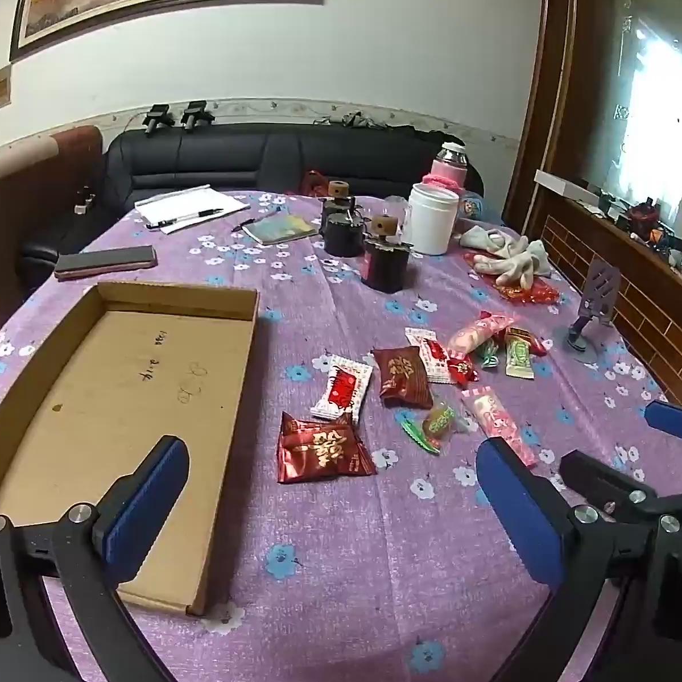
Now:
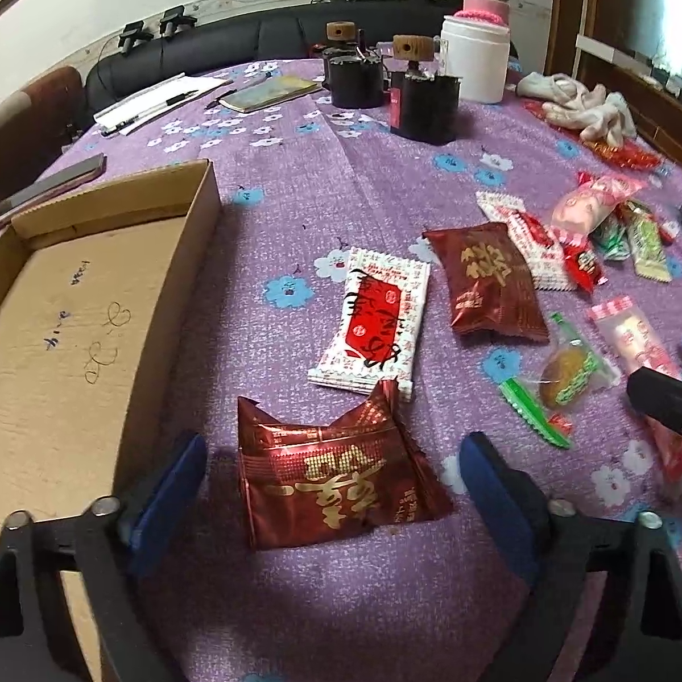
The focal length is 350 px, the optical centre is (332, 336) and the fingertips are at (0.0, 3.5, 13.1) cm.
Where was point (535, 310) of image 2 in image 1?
[426, 392]
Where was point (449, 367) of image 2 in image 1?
[377, 415]
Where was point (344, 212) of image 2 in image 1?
[329, 334]
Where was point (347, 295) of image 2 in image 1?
[330, 377]
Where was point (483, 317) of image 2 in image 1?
[396, 393]
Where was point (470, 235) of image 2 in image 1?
[397, 352]
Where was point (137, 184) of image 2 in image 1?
[208, 293]
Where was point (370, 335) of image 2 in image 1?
[340, 396]
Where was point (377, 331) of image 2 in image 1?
[344, 394]
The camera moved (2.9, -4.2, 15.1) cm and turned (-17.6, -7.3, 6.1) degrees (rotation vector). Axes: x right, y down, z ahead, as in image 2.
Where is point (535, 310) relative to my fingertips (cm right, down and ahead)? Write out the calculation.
In image 1: (426, 392)
Lens distortion: too large to triangulate
Depth by eye ≈ 14.0 cm
Right of the camera ≈ 9.2 cm
Down from the camera ≈ -1.2 cm
Offset = (right, down, depth) - fingertips = (9.2, -1.2, 14.0) - (0.0, 3.5, 13.1) = (9.2, -4.7, 0.9) cm
Between the fingers? no
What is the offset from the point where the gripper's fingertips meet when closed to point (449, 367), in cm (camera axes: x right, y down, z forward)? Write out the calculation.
In image 1: (377, 415)
Lens distortion: small
Without the rotation = (377, 415) rotated by (17.6, 7.3, -6.1) degrees = (425, 299)
Parallax in y = 299 - 367 = -68 px
Pixels from centre = 299 - 336 = -37 px
Depth = (focal length × move down - pixels from centre × move ahead) / parallax = (350 × (-4.2) - (-37) × 15.1) / (-68) = (-1470 - (-558.7)) / (-68) = -911.3 / (-68) = 13.4 cm
Right of the camera ≈ 4.7 cm
Down from the camera ≈ 1.2 cm
Offset = (right, down, depth) - fingertips = (4.7, 1.2, 13.4) - (0.0, 3.5, 13.1) = (4.7, -2.3, 0.3) cm
Between the fingers? no
